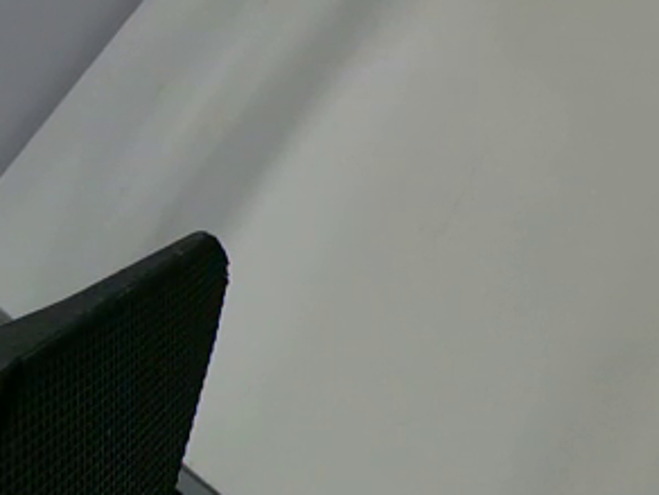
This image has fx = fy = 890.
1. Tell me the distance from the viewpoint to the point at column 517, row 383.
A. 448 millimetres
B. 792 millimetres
A
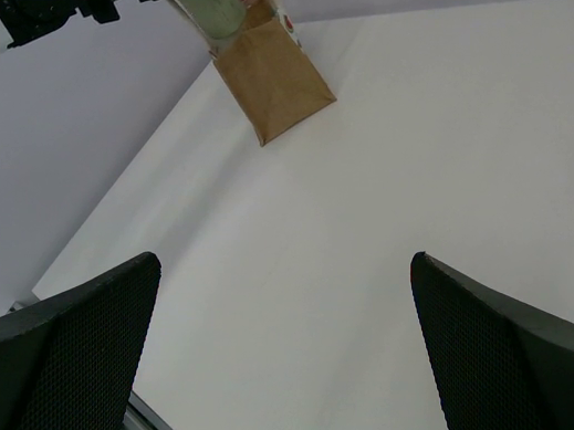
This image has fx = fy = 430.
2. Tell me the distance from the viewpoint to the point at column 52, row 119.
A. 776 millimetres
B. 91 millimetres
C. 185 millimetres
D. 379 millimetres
A
